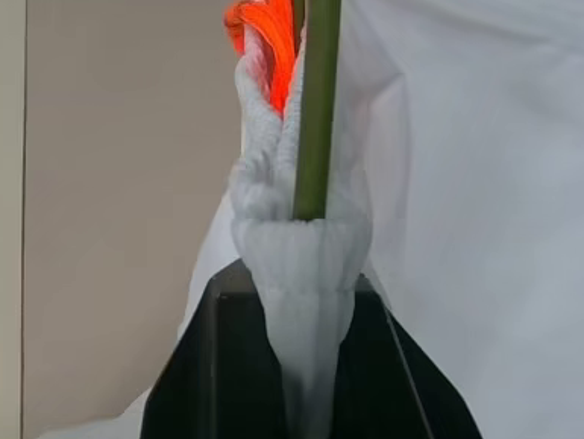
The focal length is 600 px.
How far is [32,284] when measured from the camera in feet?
0.941

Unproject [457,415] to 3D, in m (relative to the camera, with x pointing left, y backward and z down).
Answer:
(-0.017, -0.063, 0.020)

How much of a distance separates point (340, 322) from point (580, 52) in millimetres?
229

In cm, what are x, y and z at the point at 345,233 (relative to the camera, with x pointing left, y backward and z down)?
(-0.5, -6.5, 0.1)

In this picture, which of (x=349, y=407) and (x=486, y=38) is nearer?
(x=349, y=407)

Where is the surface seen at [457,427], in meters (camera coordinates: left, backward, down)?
(-0.017, -0.062, 0.021)

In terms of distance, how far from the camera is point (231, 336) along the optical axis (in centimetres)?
6.3

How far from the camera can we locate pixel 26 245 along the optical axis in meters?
0.297

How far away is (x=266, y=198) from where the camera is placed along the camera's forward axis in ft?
0.223

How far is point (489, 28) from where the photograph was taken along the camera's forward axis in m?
0.249

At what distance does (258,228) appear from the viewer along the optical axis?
65 mm

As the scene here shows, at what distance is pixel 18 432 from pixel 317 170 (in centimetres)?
25.3

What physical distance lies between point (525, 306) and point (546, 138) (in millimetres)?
67

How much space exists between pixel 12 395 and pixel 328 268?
0.839ft

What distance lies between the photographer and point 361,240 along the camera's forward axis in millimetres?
67

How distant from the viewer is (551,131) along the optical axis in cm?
24.3

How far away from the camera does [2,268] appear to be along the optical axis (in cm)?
29.5

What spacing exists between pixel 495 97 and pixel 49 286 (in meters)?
0.219
